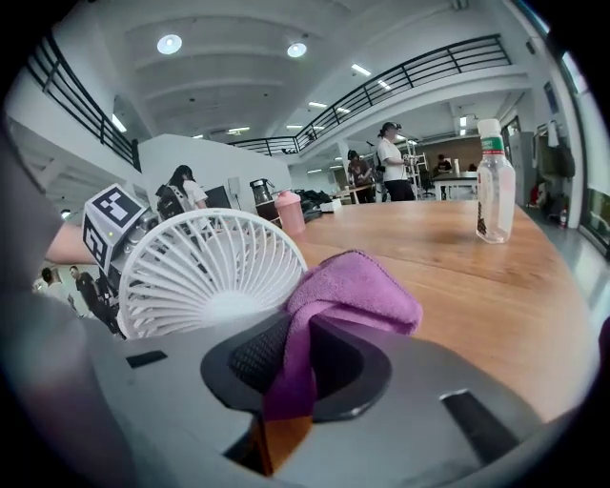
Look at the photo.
- closer to viewer the point at (212, 147) vs the point at (420, 247): point at (420, 247)
- the point at (341, 149)/the point at (258, 182) closer to camera: point at (258, 182)
- the point at (233, 155) distance from viewpoint (m): 3.21
- the point at (237, 187) depth (from camera) (m): 3.19
